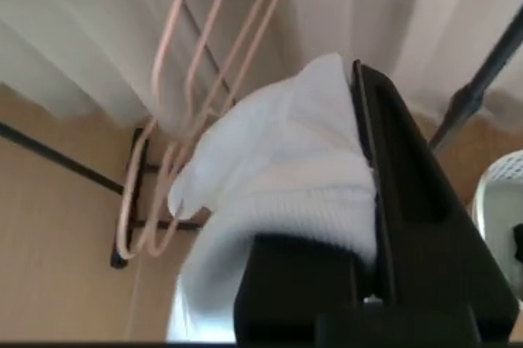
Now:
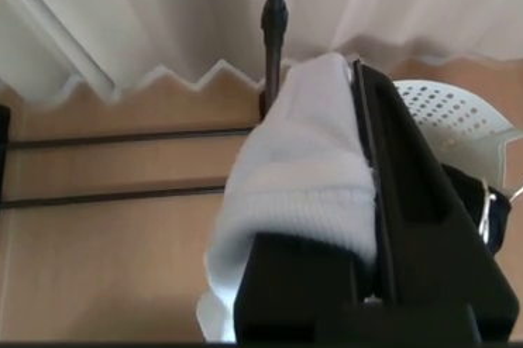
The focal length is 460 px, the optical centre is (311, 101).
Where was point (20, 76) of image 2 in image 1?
[166, 107]
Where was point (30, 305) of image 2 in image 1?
[153, 324]
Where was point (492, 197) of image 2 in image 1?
out of view
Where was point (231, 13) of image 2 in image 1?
[373, 64]
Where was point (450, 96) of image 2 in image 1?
out of view
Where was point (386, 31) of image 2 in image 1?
out of view
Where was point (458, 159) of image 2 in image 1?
out of view
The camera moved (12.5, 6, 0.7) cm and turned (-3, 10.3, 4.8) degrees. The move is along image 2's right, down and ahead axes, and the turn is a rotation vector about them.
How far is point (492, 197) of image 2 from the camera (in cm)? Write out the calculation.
In image 1: out of view, so can't triangulate
Depth ~ 100.6 cm
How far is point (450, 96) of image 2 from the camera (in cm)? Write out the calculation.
In image 1: out of view, so can't triangulate
Depth ~ 116.7 cm
